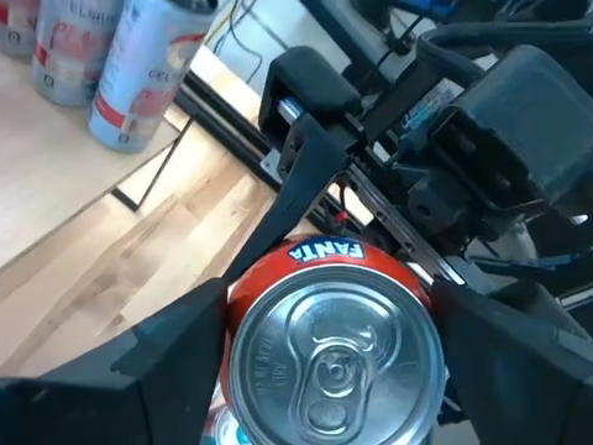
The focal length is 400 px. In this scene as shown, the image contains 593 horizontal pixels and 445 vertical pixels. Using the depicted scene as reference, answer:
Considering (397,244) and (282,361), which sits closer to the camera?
(282,361)

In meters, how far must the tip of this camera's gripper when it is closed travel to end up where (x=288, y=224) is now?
0.066

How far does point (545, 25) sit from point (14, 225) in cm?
33.7

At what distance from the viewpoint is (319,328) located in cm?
9.6

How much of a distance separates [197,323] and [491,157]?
4.50 inches

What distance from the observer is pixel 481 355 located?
0.082 m

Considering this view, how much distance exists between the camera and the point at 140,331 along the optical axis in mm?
73

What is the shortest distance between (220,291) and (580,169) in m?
0.118

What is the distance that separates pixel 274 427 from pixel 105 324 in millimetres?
383

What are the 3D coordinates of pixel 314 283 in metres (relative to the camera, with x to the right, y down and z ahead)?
(0.004, 0.015, 0.096)

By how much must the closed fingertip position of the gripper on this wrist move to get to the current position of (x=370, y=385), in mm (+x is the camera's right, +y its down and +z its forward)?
(8, 18, -15)

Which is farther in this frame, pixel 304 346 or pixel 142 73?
pixel 142 73

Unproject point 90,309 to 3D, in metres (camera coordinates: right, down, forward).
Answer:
(-0.216, 0.092, 0.416)

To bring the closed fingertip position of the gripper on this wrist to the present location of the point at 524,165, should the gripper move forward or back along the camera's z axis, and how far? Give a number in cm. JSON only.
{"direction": "forward", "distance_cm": 1.9}

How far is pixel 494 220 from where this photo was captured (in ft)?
0.547

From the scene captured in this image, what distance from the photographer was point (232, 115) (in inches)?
26.87

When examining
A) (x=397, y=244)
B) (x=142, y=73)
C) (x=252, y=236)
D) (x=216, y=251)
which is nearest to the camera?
(x=252, y=236)

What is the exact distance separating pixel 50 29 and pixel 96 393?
0.343 metres

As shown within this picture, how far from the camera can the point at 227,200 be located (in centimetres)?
60.5

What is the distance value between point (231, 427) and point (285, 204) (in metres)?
0.218

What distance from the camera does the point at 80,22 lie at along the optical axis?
29.0cm

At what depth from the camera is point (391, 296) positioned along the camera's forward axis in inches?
3.80

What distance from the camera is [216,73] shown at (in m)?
0.731

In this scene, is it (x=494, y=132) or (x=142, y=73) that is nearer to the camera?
(x=494, y=132)

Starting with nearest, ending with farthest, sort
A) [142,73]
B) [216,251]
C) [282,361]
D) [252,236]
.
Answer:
[282,361]
[252,236]
[142,73]
[216,251]

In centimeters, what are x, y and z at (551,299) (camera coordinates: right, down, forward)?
(11.0, 3.3, 17.1)

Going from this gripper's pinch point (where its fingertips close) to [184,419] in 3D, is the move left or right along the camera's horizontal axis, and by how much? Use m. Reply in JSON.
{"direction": "left", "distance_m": 0.031}
